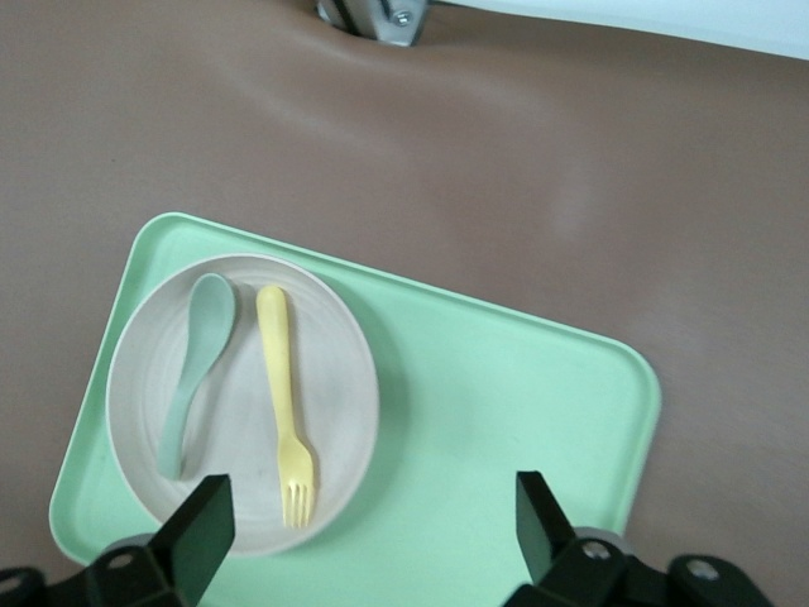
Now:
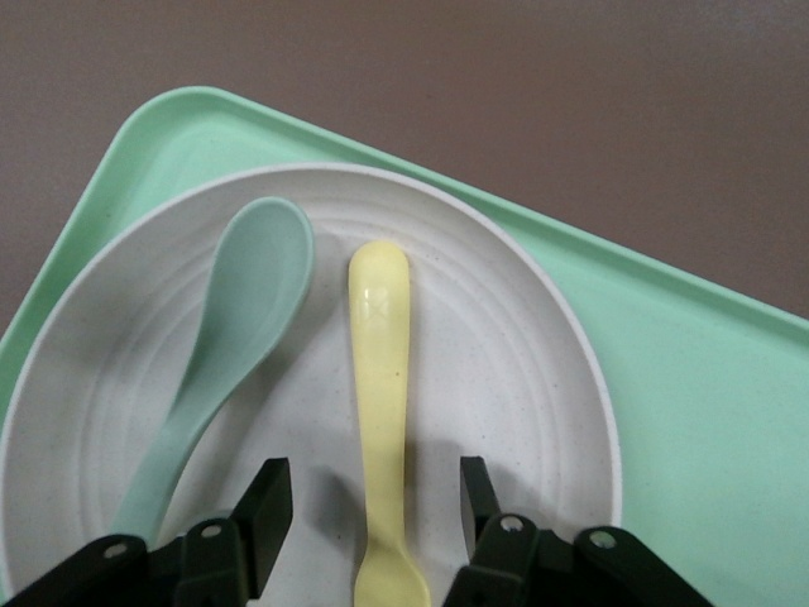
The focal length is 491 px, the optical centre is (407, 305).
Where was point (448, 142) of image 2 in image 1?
[307, 220]
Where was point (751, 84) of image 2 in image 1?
[467, 164]
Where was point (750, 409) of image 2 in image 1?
[467, 347]
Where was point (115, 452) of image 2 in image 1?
[158, 407]
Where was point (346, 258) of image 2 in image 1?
[256, 296]
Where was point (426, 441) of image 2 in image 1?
[304, 383]
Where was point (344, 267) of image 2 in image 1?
[255, 301]
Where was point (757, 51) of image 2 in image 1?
[470, 143]
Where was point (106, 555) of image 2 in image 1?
on the gripper
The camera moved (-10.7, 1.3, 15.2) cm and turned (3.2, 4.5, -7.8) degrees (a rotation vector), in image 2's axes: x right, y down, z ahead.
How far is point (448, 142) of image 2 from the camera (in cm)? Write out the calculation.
Same point in image 1: (307, 220)
Lens distortion: small
Without the rotation = (307, 220) rotated by (-3.2, -4.5, 7.8) degrees = (278, 231)
Shift in x = 278 − 448 = -170 px
Pixels from centre = 278 − 407 = -129 px
Depth = (focal length × move right − pixels from centre × move ahead) ÷ shift = (491 × (-10.7) − (-129) × 15.2) ÷ (-170) = (-5253.7 − (-1960.8)) ÷ (-170) = -3292.9 ÷ (-170) = 19.4 cm
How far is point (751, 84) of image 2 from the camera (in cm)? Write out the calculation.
Same point in image 1: (467, 164)
Lens distortion: small
Without the rotation = (467, 164) rotated by (-3.2, -4.5, 7.8) degrees = (444, 201)
Shift in x = 444 − 751 = -307 px
Pixels from centre = 444 − 407 = 37 px
Depth = (focal length × move right − pixels from centre × move ahead) ÷ shift = (491 × (-10.7) − 37 × 15.2) ÷ (-307) = (-5253.7 − 562.4) ÷ (-307) = -5816.1 ÷ (-307) = 18.9 cm
